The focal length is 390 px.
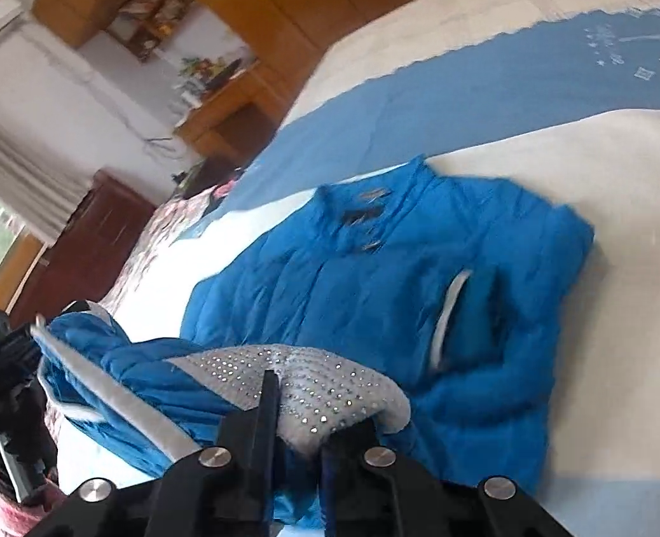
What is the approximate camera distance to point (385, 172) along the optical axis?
50.9cm

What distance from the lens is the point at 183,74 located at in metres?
3.052

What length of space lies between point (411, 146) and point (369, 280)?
0.839ft

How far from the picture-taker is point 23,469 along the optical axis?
0.232 meters

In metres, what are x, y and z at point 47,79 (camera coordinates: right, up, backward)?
(-2.163, 1.514, -2.205)

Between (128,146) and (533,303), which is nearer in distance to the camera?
(533,303)

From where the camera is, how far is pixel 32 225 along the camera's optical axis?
6.693 ft

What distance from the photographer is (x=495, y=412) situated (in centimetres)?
22.3

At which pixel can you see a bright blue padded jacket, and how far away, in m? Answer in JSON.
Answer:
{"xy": [391, 267], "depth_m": 0.331}

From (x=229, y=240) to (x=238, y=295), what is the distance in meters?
0.263

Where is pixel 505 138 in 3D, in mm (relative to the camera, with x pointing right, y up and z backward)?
(204, 149, -402)

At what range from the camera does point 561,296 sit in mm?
247

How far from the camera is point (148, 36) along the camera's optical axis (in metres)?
2.668

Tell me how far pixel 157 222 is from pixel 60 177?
819 mm

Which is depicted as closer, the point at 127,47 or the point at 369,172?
the point at 369,172

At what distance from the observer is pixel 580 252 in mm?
248

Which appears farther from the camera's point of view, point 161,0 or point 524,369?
point 161,0

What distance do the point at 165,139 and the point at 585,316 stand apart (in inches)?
133.47
